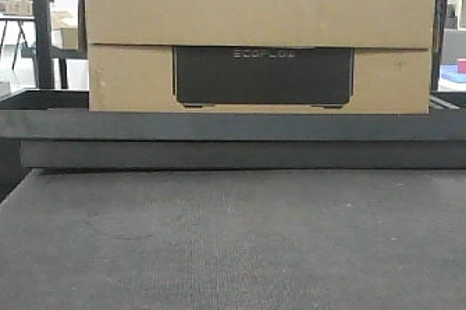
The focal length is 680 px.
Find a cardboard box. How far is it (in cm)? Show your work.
Location: (328, 24)
Edges: (84, 25), (432, 30)
Apparent size = sqrt((432 - 84)^2 + (30 - 25)^2) = 348 px
True size ≈ 46.0 cm
Depth = focal length * true size / apparent size = 680 * 46.0 / 348 = 89.9 cm
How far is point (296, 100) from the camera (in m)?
0.930
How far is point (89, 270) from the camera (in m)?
0.604
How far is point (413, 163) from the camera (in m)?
0.947
